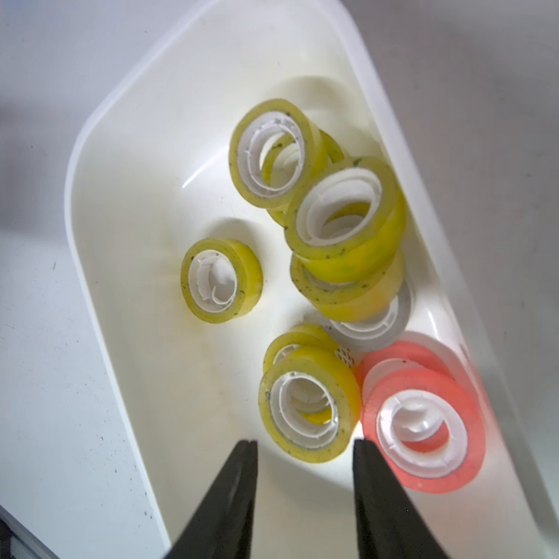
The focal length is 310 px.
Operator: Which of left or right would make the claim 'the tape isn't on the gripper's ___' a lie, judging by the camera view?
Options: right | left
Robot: left
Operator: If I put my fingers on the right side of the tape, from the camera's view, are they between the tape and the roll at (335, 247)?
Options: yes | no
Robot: yes
